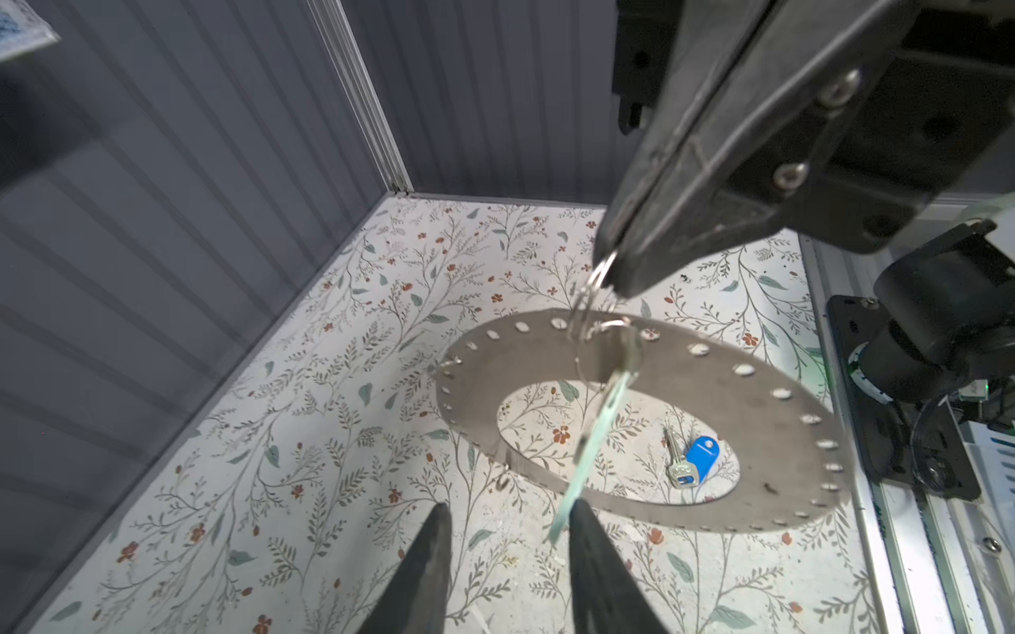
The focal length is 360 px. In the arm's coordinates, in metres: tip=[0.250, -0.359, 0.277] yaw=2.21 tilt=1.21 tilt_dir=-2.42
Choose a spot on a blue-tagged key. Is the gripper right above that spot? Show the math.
Blue-tagged key: pixel (695, 457)
Where the gripper would land: (568, 615)
Error right in the picture ~ 0.131 m
Error up in the picture ~ 0.104 m
Picture right, in the arm's axes = (cos(yaw), sin(yaw)) = (cos(2.21), sin(2.21)) = (-0.597, 0.803)
Picture up, in the arm's axes = (-sin(yaw), cos(yaw)) = (-0.803, -0.597)
Move = error right * picture right + error up * picture up = 0.131 * (-0.597, 0.803) + 0.104 * (-0.803, -0.597) = (-0.162, 0.043) m
New position = tip + move = (0.250, -0.359) + (-0.162, 0.043) = (0.088, -0.316) m
Length of the move = sqrt((-0.162)**2 + 0.043**2) = 0.168 m
Lined up (within 0.02 m)? 0.168 >= 0.02, so no
